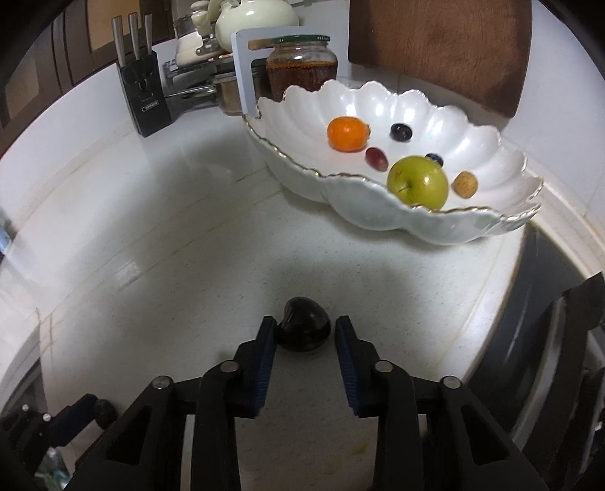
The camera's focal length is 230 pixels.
Check whether the glossy dark heart-shaped fruit measures more than 4 centimetres from side to side. Reply YES or NO.
=> NO
Could you tell me how far apart the glossy dark heart-shaped fruit at (304, 331) and the scalloped bowl at (340, 176) really are? A rough figure will do. Write numbers in words.
=> seven centimetres
